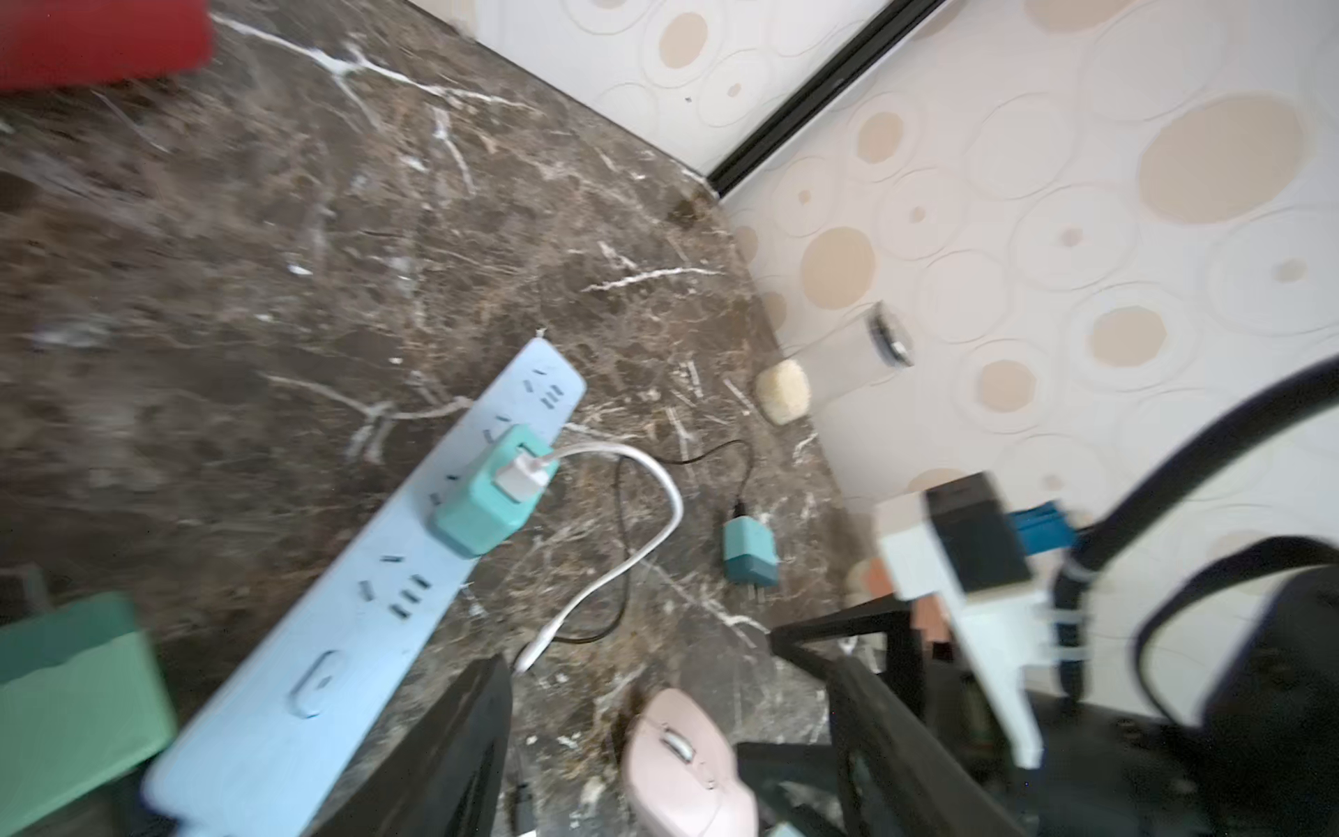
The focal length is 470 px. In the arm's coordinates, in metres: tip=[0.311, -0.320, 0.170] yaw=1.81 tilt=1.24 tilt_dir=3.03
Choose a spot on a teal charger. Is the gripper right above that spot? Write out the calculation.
Teal charger: at (476, 518)
Going straight down, the gripper lands at: (382, 729)
Error right in the image ≈ -0.009 m (measured parallel to the ground, though from here the point appears right of the landing spot)
Error up in the image ≈ 0.062 m
Image right, in the arm's axes = (cos(yaw), sin(yaw)) = (cos(1.81), sin(1.81)) = (-0.237, 0.972)
Image up, in the arm's axes = (-sin(yaw), cos(yaw)) = (-0.972, -0.237)
Move = error right × image right + error up × image up = -0.009 × (-0.237, 0.972) + 0.062 × (-0.972, -0.237) = (-0.058, -0.023) m
New position = tip + move = (0.311, -0.320) + (-0.058, -0.023) = (0.253, -0.343) m
Distance to move = √((-0.058)² + (-0.023)²) = 0.062 m
Lined up (within 0.02 m)? 0.062 ≥ 0.02, so no
